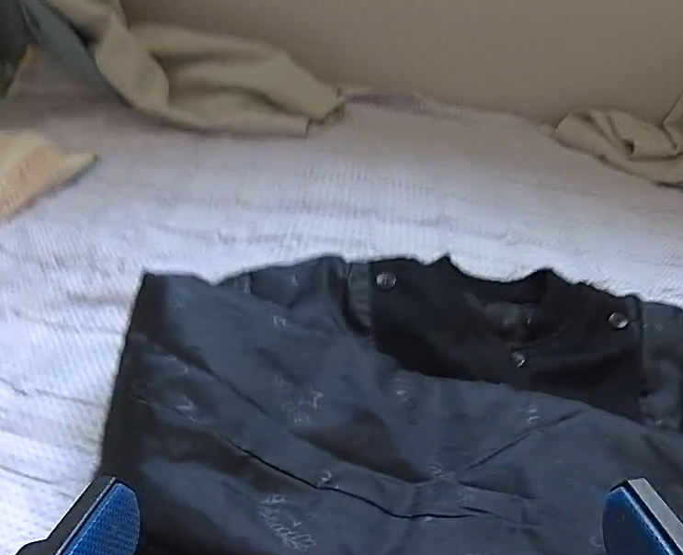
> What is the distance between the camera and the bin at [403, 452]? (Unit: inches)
I can't see the bin here.
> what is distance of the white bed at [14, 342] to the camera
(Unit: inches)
In camera coordinates, the white bed at [14, 342] has a depth of 15.1 inches.
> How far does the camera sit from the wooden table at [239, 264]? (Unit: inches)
I can't see the wooden table here.
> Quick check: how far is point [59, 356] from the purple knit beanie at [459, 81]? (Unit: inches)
I'd need a view that shows the purple knit beanie, and this one doesn't.
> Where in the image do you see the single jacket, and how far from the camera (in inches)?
[429, 526], 9.3 inches
